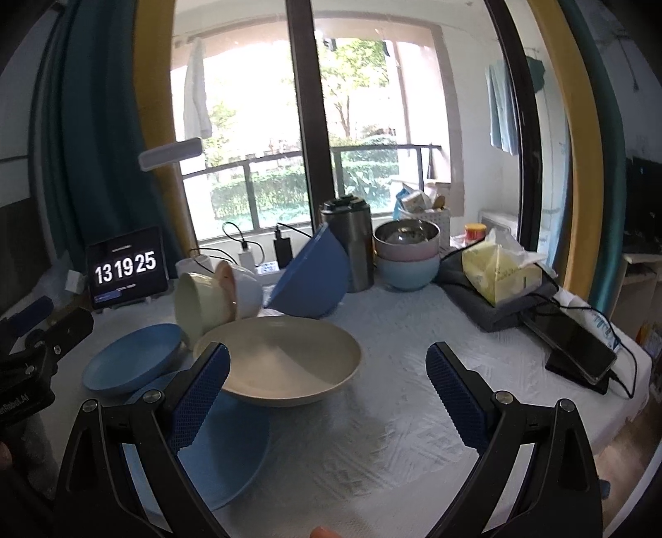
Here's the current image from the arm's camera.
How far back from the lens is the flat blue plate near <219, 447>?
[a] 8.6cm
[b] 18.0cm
b
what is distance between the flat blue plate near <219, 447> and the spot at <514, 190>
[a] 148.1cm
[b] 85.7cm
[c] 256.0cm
c
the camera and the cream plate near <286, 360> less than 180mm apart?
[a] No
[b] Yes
a
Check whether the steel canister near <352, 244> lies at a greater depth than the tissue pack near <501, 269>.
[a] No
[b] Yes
b
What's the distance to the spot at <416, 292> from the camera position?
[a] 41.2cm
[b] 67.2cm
a
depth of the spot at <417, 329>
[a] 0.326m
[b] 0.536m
a
